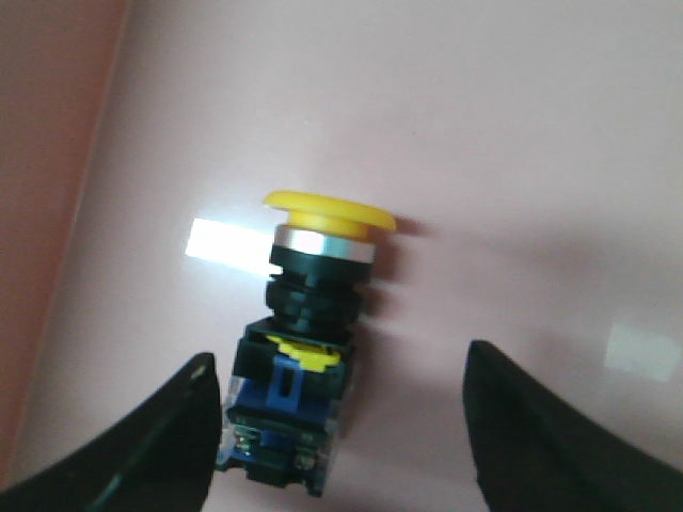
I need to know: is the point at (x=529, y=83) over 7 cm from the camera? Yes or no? yes
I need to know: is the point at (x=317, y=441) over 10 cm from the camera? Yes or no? yes
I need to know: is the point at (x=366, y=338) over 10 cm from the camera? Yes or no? yes
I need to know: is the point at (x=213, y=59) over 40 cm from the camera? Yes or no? no
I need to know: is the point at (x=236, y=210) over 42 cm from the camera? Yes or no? no
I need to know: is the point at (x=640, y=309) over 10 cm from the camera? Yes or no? yes
